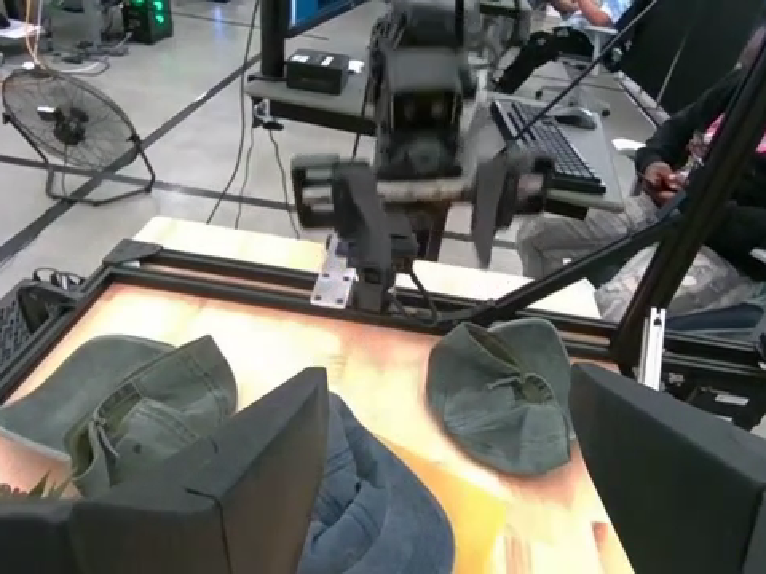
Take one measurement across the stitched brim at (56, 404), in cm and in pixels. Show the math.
Physical size ≈ 15.2 cm
Edge pixels: (20, 444), (119, 336)
Apparent size = √((119 − 20)² + (444 − 336)²) = 147 px
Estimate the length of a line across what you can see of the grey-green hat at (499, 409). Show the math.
Physical size ≈ 17.3 cm
Edge pixels: (496, 325), (502, 470)
Apparent size = √((502 − 496)² + (470 − 325)²) = 145 px
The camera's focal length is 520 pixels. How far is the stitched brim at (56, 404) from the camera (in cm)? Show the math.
Depth = focal length × physical size / apparent size = 520 × 15.2 / 147 = 53.8 cm
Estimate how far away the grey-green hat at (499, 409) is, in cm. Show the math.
Depth = focal length × physical size / apparent size = 520 × 17.3 / 145 = 62.0 cm
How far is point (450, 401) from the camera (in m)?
0.62
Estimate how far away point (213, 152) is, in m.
3.11
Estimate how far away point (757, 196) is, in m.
1.32
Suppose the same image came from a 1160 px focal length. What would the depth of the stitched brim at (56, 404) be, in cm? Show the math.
Depth = focal length × physical size / apparent size = 1160 × 15.2 / 147 = 119.9 cm
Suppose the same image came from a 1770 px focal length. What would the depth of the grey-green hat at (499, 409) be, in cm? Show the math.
Depth = focal length × physical size / apparent size = 1770 × 17.3 / 145 = 211.2 cm
